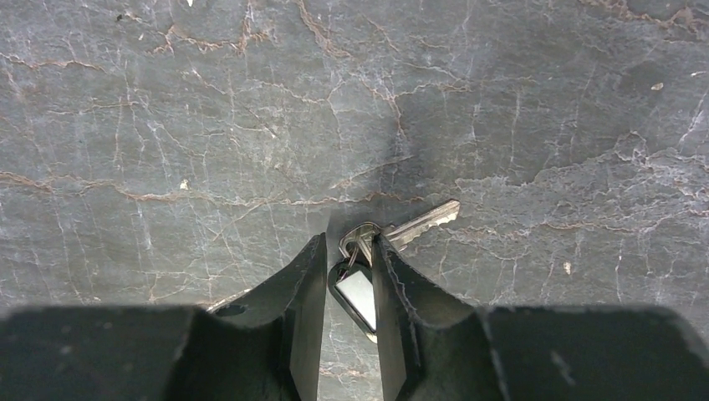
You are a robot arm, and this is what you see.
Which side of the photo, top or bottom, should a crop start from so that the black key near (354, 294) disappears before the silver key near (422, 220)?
Bottom.
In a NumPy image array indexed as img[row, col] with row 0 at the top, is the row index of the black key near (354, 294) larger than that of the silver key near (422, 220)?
Yes.
